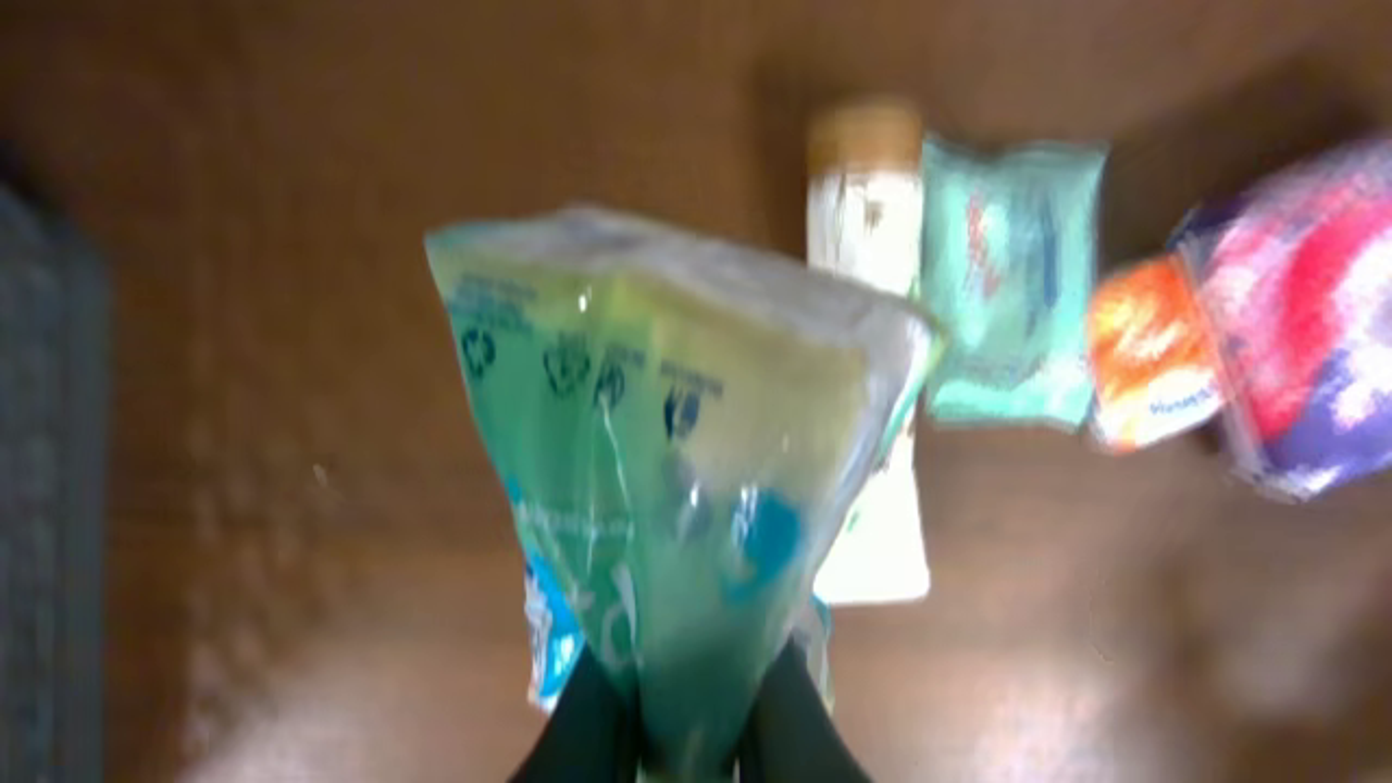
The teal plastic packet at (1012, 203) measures 2.9 inches across.
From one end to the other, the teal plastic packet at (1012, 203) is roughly 4.7 inches.
